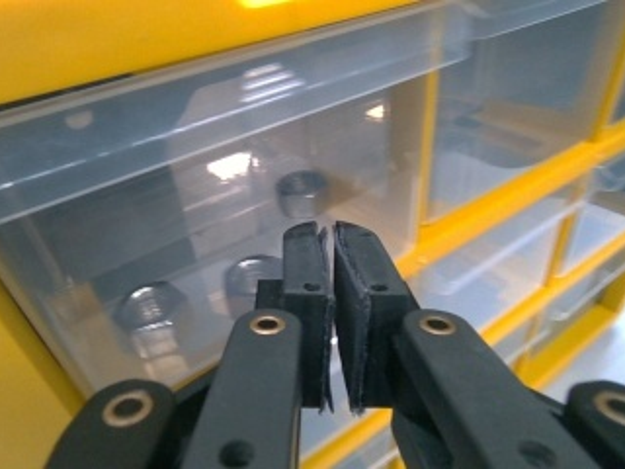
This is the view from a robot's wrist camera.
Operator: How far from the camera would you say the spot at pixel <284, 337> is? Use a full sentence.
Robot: In camera coordinates, the spot at pixel <284, 337> has a depth of 69 mm.
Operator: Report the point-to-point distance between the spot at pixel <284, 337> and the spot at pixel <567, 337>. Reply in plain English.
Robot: Straight-line distance, the spot at pixel <284, 337> to the spot at pixel <567, 337>: 360 mm.
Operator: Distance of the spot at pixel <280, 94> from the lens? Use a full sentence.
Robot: From the viewpoint of this photo, the spot at pixel <280, 94> is 92 mm away.
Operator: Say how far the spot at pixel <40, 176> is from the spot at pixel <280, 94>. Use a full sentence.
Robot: The estimated distance from the spot at pixel <280, 94> to the spot at pixel <40, 176> is 51 mm.
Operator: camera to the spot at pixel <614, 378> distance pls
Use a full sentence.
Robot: The distance from the camera to the spot at pixel <614, 378> is 347 mm.
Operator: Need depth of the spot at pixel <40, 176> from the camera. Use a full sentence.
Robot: Seen from the camera, the spot at pixel <40, 176> lies at a depth of 64 mm.
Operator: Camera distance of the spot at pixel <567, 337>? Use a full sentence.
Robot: From the lens, the spot at pixel <567, 337> is about 354 mm away.
